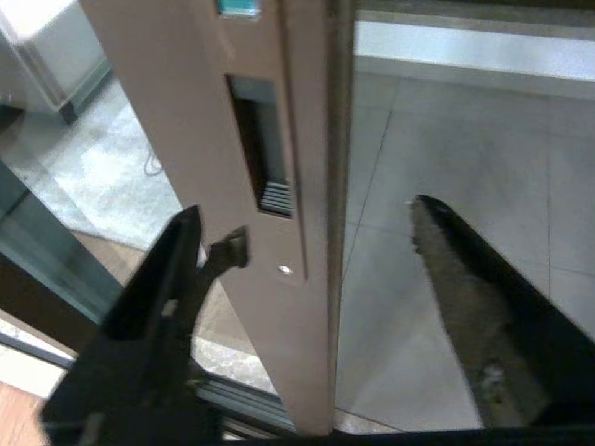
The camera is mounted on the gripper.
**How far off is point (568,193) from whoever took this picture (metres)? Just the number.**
1.5

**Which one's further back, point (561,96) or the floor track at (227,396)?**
point (561,96)

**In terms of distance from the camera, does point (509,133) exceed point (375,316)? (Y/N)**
Y

